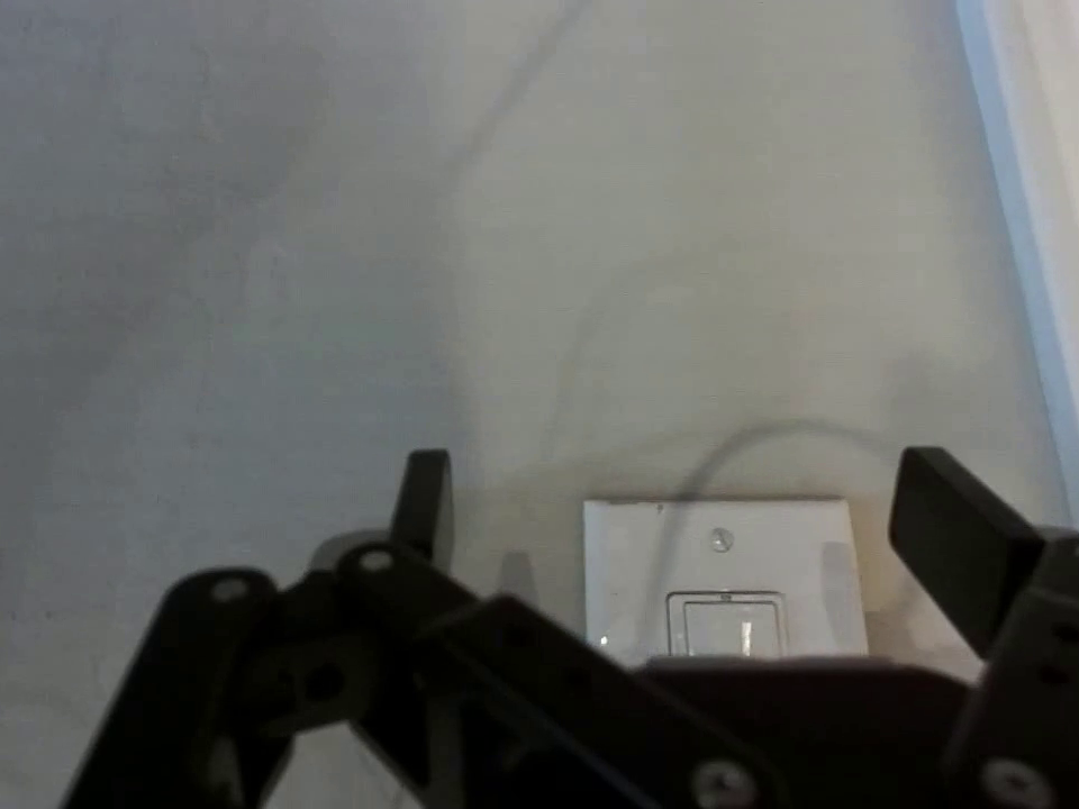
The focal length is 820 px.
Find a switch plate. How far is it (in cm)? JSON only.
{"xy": [719, 570], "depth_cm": 24.3}
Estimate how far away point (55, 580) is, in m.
0.253
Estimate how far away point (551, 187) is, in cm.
28.9
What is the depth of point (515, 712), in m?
0.083
